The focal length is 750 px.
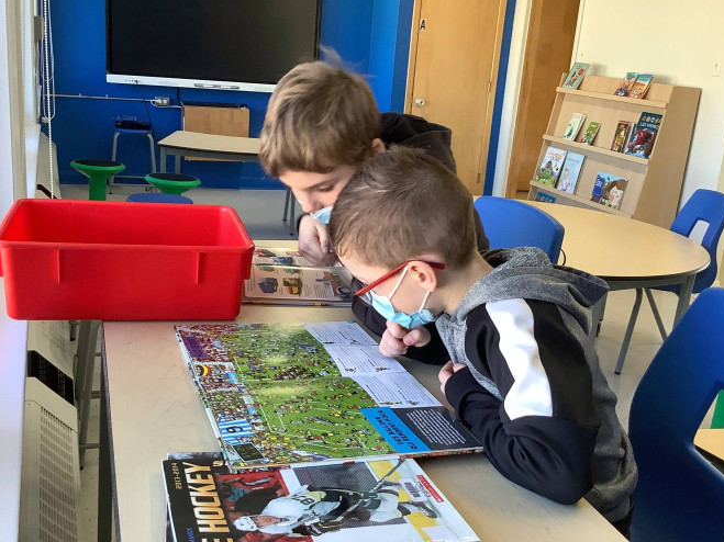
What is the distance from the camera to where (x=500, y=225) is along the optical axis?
2.15m

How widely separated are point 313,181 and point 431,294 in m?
0.39

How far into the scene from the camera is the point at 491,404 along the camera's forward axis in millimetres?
965

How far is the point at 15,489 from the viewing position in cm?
104

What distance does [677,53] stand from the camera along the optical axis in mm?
4705

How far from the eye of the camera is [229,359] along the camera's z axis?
113cm

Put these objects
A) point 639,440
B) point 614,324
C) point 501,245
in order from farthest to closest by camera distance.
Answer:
point 614,324 → point 501,245 → point 639,440

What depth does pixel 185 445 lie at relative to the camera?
0.89 m

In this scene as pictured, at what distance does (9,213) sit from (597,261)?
180 cm

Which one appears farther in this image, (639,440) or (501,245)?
(501,245)

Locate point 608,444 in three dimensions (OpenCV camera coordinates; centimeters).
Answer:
(34, 24, 104)

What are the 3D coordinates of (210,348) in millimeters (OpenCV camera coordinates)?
(-236, 121, 1164)

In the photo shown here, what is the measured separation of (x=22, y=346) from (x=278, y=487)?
0.90 metres

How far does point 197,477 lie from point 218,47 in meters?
5.99

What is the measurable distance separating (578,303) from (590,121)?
450 centimetres

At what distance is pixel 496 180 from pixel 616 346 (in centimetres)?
340

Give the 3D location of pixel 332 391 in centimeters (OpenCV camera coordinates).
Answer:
(-4, 17, 105)

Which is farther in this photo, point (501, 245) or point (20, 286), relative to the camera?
point (501, 245)

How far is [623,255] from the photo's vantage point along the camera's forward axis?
2.58 m

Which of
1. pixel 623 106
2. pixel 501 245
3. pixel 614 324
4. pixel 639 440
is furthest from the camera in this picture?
pixel 623 106

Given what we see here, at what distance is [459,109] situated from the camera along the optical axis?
252 inches

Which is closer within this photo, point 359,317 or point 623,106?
point 359,317

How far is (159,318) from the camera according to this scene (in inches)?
50.4
